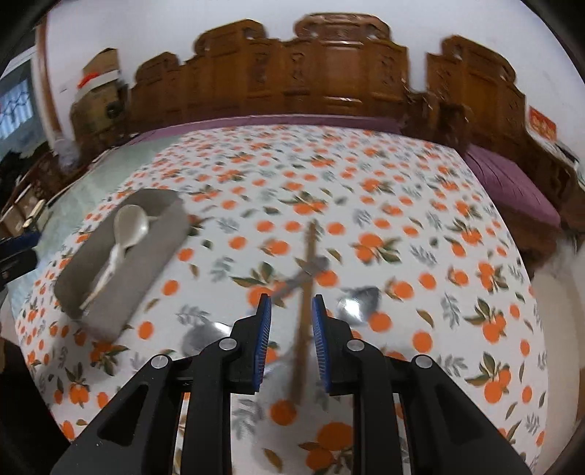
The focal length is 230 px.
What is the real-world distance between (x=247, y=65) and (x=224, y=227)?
128.4 cm

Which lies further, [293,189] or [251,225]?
[293,189]

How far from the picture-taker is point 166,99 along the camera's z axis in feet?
4.037

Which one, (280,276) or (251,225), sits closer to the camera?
(280,276)

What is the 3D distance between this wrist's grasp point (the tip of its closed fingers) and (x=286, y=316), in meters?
0.072

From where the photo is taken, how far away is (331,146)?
1.480 feet

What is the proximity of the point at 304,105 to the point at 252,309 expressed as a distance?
1197mm

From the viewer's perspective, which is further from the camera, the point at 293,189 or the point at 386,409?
the point at 293,189

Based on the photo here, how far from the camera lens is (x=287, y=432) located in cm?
12.5

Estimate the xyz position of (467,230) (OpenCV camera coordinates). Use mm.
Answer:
(257, -24, 255)

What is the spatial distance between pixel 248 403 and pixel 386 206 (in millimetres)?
291

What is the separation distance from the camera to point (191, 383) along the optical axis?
61 millimetres

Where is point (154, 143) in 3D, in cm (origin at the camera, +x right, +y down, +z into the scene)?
(-49.9, -37.6, 65.1)

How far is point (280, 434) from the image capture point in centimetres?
12.4

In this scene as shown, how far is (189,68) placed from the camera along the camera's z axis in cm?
106.5

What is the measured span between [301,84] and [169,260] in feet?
3.904

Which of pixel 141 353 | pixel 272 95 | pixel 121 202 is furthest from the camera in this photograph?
pixel 272 95

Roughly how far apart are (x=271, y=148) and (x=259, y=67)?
0.997m

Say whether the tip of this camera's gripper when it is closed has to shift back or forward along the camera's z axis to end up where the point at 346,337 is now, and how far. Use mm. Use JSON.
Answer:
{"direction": "back", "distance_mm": 38}

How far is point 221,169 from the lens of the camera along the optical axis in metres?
0.408

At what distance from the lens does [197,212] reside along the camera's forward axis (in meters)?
0.315

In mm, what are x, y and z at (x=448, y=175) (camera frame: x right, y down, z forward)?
(321, -147, 363)

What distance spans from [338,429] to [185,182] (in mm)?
442

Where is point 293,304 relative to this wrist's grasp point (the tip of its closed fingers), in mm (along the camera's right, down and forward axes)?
(1, 17, 75)

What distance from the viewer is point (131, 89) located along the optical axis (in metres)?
1.226

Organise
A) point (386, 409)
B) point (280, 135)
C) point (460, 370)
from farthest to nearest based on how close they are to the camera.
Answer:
point (280, 135)
point (460, 370)
point (386, 409)

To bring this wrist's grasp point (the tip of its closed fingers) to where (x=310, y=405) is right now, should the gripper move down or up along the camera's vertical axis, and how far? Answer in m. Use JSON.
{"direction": "down", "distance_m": 0.084}
